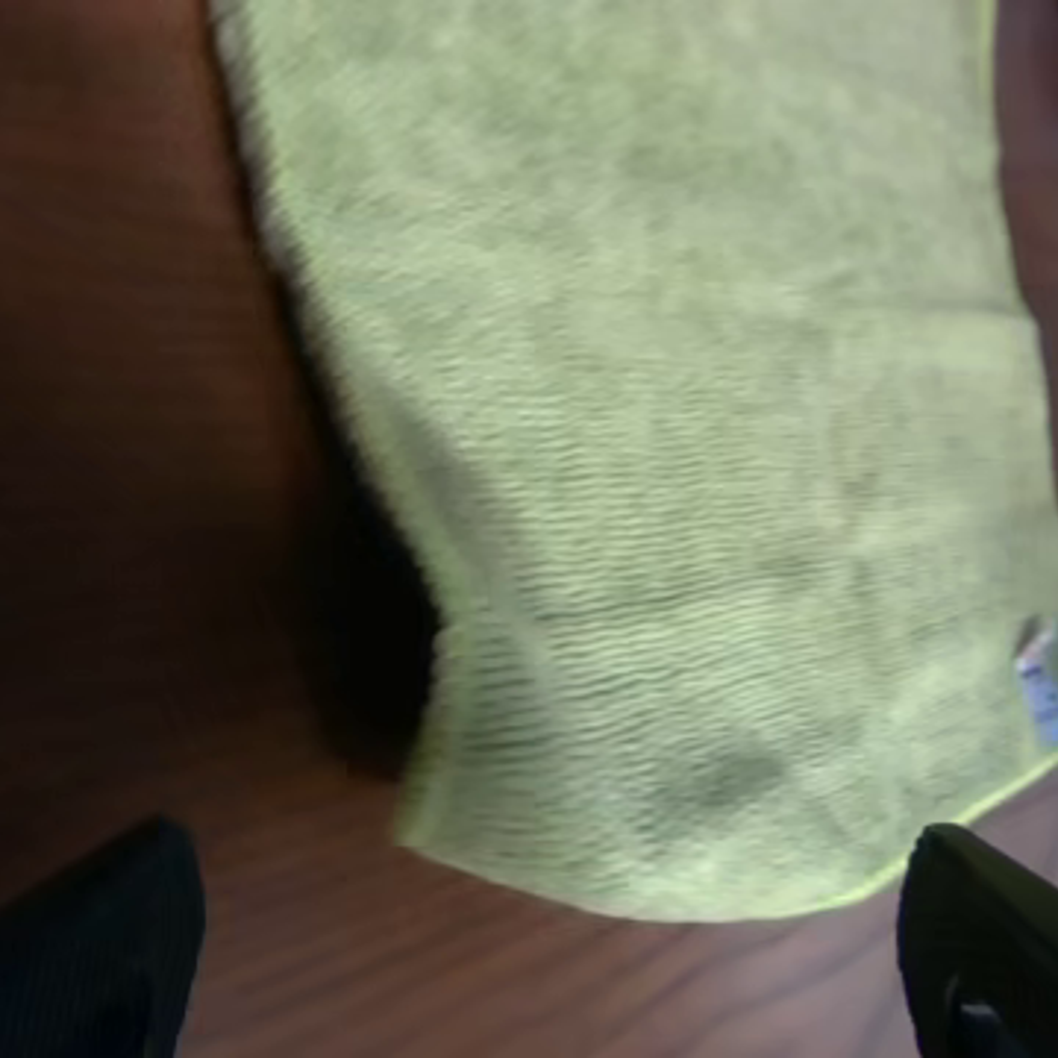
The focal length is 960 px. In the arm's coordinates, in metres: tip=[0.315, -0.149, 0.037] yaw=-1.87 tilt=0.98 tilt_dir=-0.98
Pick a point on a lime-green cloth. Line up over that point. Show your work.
Lime-green cloth: pixel (636, 218)
Where the gripper would land: (290, 839)
Offset right in the picture ~ 0.064 m
Offset up in the picture ~ 0.118 m
Picture right, in the arm's axes = (cos(yaw), sin(yaw)) = (cos(-1.87), sin(-1.87)) = (-0.295, -0.956)
Picture up, in the arm's axes = (-sin(yaw), cos(yaw)) = (0.956, -0.295)
Move = offset right * picture right + offset up * picture up = 0.064 * (-0.295, -0.956) + 0.118 * (0.956, -0.295) = (0.094, -0.096) m
Target = tip + move = (0.315, -0.149) + (0.094, -0.096) = (0.409, -0.245) m
Distance to move = sqrt(0.094**2 + (-0.096)**2) = 0.134 m
Lined up before the move (within 0.02 m)? 0.134 >= 0.02, so no
